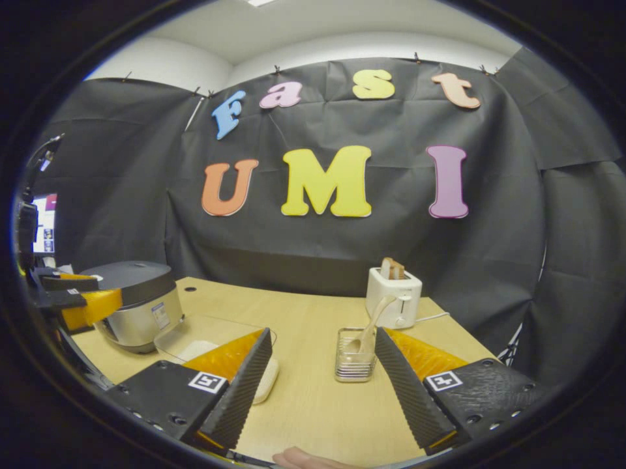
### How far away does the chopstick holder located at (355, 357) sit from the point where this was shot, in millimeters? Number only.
313

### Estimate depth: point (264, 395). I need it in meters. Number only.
0.257

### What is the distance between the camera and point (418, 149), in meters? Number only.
0.688

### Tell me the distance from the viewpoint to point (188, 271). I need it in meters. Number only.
1.069

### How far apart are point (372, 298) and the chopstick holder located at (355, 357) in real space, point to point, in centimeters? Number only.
33.6

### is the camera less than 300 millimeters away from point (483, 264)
no

